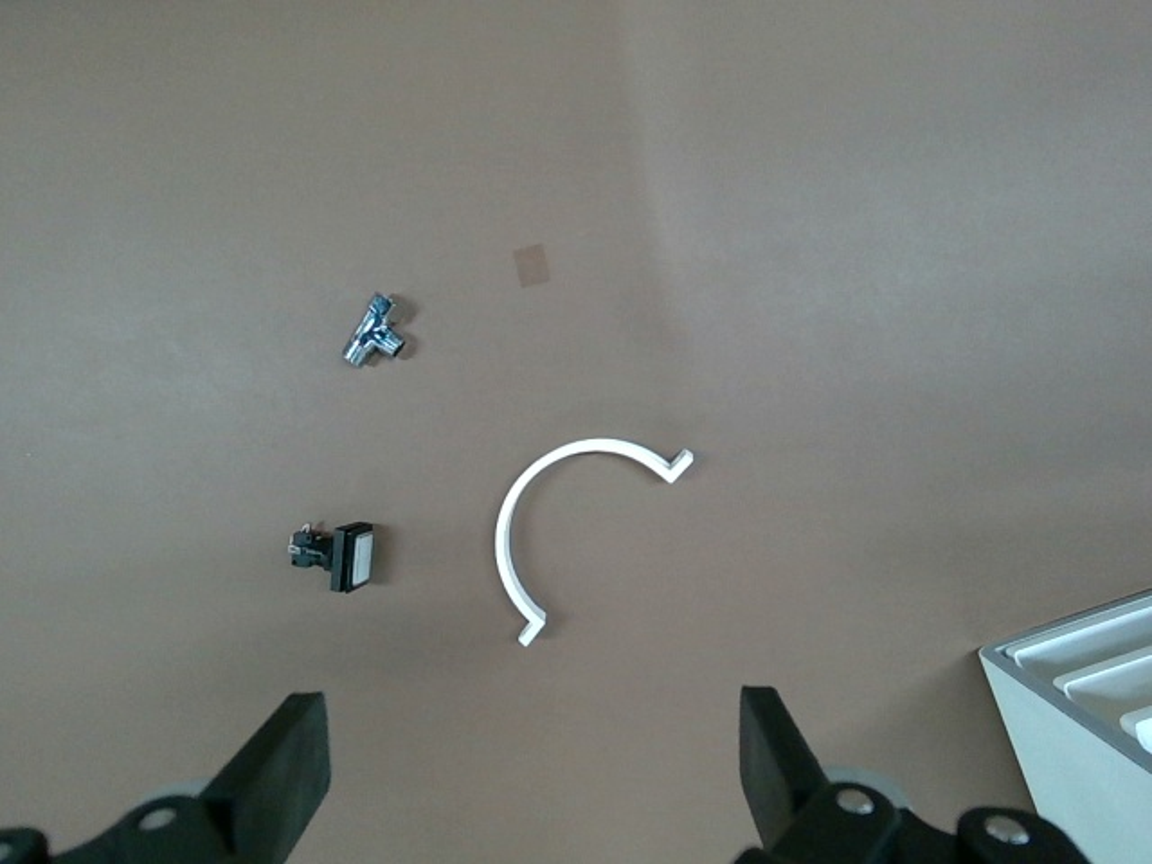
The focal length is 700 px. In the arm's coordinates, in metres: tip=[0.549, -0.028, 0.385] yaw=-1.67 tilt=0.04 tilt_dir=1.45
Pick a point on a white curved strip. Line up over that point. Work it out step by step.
White curved strip: pixel (670, 472)
Going straight down, the gripper lands at: (590, 475)
Gap right in the image ≈ 0.062 m
Gap up in the image ≈ 0.003 m
Image right, in the arm's axes = (cos(yaw), sin(yaw)) = (cos(-1.67), sin(-1.67)) = (-0.099, -0.995)
Image up, in the arm's axes = (-sin(yaw), cos(yaw)) = (0.995, -0.099)
Move = gap right × image right + gap up × image up = 0.062 × (-0.099, -0.995) + 0.003 × (0.995, -0.099) = (-0.003, -0.062) m
New position = tip + move = (0.549, -0.028) + (-0.003, -0.062) = (0.546, -0.090) m
Distance to move = √((-0.003)² + (-0.062)²) = 0.062 m
Lined up already (within 0.02 m)? 0.062 ≥ 0.02, so no
